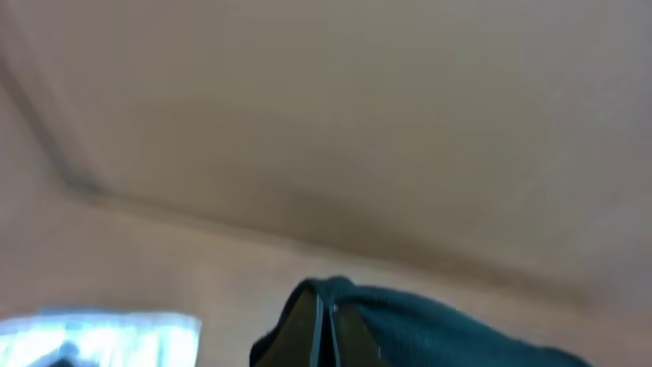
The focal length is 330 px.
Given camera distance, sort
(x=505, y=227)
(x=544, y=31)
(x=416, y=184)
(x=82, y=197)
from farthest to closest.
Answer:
(x=82, y=197)
(x=505, y=227)
(x=416, y=184)
(x=544, y=31)

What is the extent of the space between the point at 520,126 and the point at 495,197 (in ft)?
0.43

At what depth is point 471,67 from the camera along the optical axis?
34.5 cm

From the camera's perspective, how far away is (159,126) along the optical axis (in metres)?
0.48

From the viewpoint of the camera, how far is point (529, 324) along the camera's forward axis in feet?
2.22

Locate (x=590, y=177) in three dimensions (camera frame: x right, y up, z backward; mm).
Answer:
(348, 8, -433)

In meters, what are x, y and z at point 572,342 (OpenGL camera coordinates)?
(0.503, -0.324, -0.673)

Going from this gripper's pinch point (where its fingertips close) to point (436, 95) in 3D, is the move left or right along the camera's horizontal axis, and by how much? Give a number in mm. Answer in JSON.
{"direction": "right", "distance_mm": 125}

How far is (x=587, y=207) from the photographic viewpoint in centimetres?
47.6

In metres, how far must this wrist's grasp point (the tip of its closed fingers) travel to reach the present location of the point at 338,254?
0.59

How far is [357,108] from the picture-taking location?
0.41m

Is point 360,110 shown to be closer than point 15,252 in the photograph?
Yes

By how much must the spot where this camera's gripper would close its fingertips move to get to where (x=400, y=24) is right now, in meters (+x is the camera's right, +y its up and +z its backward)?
(0.074, 0.191, -0.230)

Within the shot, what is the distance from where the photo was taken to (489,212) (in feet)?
1.69

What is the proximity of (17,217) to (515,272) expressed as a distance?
3.066 ft

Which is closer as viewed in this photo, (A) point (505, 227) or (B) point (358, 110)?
(B) point (358, 110)

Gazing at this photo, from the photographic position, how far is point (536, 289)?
0.67 meters

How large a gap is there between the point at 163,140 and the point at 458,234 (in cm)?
50.6

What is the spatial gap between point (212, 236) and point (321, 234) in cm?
22.0

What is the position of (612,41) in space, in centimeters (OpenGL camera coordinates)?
(26.7, 13.3, -30.6)

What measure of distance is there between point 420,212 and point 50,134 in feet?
2.04

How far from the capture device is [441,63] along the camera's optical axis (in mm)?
347

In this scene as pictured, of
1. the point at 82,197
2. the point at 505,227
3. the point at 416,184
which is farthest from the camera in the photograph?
the point at 82,197

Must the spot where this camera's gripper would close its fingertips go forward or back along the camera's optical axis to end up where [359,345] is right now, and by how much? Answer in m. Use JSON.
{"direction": "back", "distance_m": 0.035}

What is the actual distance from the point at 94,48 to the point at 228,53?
177 millimetres

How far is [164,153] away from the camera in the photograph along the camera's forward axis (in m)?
0.53

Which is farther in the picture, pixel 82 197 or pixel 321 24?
pixel 82 197
